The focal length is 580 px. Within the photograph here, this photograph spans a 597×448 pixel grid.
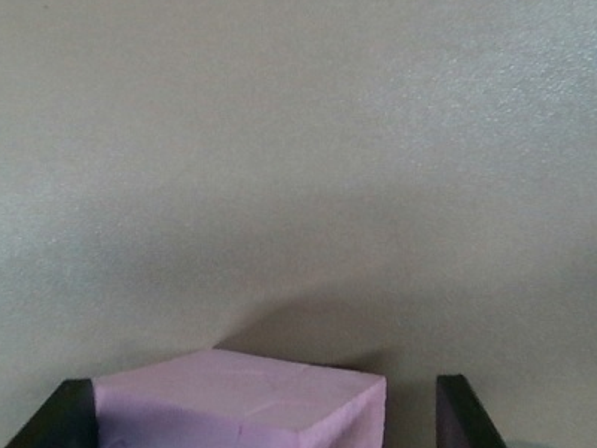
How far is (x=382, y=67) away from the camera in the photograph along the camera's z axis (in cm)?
18.7

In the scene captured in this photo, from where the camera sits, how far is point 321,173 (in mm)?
192

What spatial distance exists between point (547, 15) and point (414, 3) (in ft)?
0.140

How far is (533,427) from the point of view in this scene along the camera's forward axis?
192 millimetres

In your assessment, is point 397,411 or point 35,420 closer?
point 35,420

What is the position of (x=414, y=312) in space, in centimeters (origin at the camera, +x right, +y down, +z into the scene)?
(3.8, 2.9, 19.3)

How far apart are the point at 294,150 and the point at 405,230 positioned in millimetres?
45

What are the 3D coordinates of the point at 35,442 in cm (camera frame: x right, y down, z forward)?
(-5.4, 4.4, 12.2)

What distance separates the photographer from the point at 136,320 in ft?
0.673

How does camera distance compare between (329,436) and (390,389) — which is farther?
(390,389)

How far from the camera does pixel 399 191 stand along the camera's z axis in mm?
190

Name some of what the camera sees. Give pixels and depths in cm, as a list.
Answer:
- pink block (236, 441): 13.3 cm

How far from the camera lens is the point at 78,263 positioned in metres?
0.206

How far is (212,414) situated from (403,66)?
12.0 centimetres

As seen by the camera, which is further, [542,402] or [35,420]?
[542,402]

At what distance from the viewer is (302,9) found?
188 mm

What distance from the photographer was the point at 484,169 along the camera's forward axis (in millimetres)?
186

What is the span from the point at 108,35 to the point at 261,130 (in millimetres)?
64
